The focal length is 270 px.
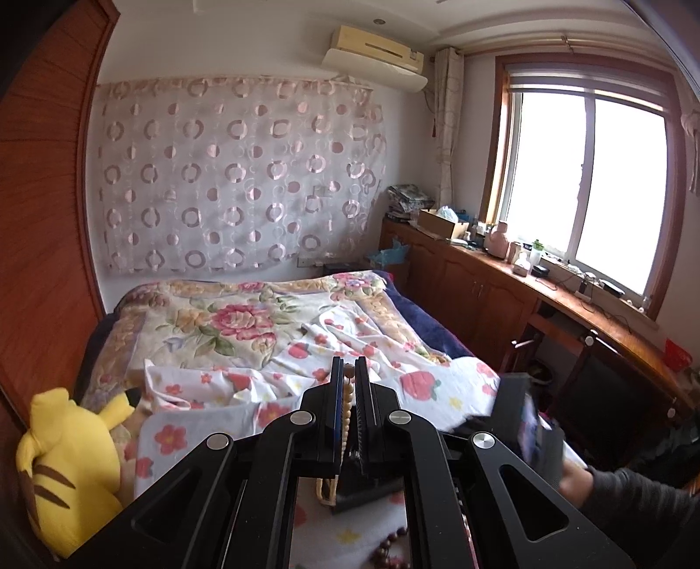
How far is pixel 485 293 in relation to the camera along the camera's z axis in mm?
1479

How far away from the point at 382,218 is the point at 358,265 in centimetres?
49.2

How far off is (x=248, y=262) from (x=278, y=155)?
0.852m

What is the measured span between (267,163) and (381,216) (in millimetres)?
1083

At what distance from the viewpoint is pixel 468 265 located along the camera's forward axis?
157.9 centimetres

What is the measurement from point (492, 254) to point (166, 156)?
2.348 metres

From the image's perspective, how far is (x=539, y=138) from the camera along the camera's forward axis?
1.362 m

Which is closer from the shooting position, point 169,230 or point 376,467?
point 376,467

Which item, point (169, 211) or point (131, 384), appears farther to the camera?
point (169, 211)

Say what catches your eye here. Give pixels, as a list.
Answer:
- cream bead necklace [345, 420]

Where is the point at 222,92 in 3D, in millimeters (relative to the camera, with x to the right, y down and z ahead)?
(-875, -1421, 1299)

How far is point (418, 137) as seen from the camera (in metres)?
2.082

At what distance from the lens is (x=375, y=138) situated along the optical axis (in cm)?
192.8

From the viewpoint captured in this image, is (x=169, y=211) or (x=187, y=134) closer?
(x=187, y=134)

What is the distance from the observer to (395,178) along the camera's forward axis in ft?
7.187

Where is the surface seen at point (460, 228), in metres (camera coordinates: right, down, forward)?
(0.792, -0.493, 1.761)

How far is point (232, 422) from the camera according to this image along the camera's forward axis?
34.9 centimetres

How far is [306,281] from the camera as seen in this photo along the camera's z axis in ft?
4.754
